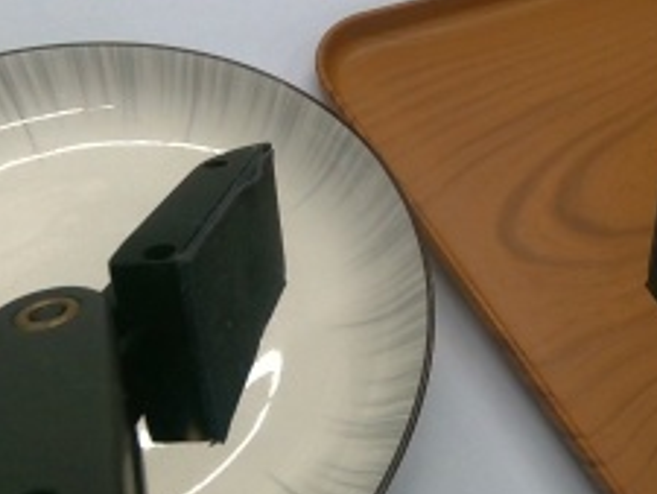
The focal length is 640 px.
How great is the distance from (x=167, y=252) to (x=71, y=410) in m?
0.023

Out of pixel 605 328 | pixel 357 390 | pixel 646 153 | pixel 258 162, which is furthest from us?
pixel 646 153

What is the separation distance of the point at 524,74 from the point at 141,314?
230mm

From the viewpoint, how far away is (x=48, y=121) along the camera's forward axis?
0.221 m

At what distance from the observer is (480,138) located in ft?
0.802

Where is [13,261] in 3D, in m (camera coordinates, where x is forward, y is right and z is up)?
(0.201, -0.090, -0.004)

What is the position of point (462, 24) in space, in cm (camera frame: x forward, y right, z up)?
(28.1, 6.2, 10.2)

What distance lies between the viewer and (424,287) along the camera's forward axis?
6.92 inches

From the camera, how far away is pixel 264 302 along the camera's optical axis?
0.105 meters

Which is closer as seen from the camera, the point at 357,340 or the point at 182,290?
the point at 182,290

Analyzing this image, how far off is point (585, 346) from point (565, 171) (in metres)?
0.074

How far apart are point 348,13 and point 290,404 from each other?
0.596 feet

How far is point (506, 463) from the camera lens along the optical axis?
0.591 ft

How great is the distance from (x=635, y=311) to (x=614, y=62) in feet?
0.429

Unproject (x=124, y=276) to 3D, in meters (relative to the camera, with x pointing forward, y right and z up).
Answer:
(0.079, -0.023, -0.003)

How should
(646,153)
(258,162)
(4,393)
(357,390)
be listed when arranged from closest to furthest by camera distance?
(4,393) → (258,162) → (357,390) → (646,153)

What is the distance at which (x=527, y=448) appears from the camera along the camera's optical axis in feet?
0.600

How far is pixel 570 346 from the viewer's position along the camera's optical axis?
0.198 metres

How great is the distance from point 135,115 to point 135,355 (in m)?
0.159

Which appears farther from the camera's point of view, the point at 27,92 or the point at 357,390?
the point at 27,92

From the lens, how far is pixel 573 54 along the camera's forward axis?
0.904ft

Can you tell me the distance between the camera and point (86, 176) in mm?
218
